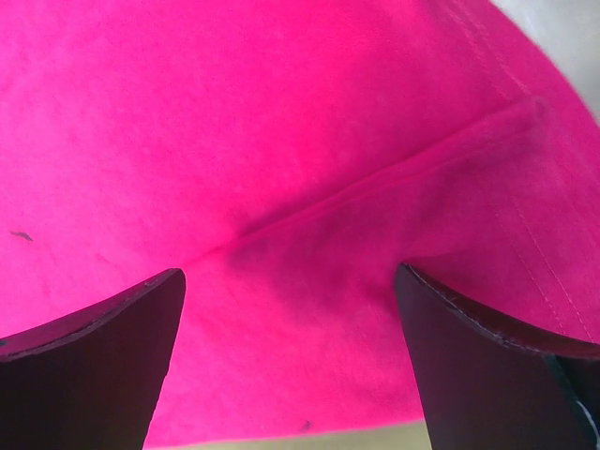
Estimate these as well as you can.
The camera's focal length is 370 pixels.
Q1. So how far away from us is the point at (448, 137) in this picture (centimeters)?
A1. 12.5cm

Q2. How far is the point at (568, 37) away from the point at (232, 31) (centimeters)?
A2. 10.9cm

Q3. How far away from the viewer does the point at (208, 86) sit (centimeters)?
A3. 14.8cm

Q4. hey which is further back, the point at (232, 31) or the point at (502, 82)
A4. The point at (232, 31)

